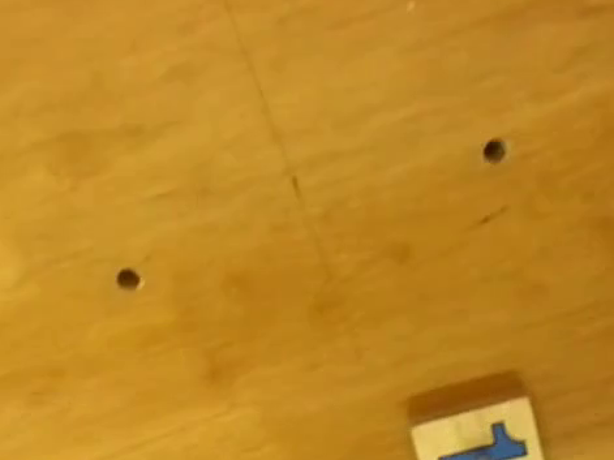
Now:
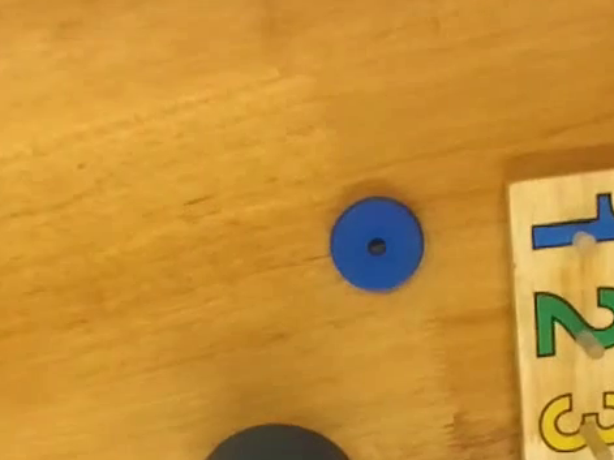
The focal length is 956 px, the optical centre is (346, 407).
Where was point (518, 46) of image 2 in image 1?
[433, 362]
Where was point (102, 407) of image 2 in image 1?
out of view
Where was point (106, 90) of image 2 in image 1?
[79, 436]
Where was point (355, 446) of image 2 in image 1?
out of view
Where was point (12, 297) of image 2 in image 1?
out of view
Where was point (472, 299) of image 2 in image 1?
out of view
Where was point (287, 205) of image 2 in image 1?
out of view
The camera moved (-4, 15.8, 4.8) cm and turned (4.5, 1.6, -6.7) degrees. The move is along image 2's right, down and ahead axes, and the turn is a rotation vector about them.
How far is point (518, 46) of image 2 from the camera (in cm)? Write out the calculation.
In image 1: (433, 362)
Lens distortion: small
With the camera's turn undone = (433, 362) rotated by (-4.5, -1.6, 6.7) degrees = (406, 446)
Parallax in y = 446 − 46 = 400 px
Pixels from centre = 446 − 407 = 39 px
Depth = (focal length × move down − pixels from centre × move ahead) ÷ parallax = (956 × 15.8 − 39 × 4.8) ÷ 400 = (15104.8 − 187.2) ÷ 400 = 14917.6 ÷ 400 = 37.3 cm
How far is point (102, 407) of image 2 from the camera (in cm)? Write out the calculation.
In image 1: out of view, so can't triangulate
Depth by eye ≈ 42.2 cm
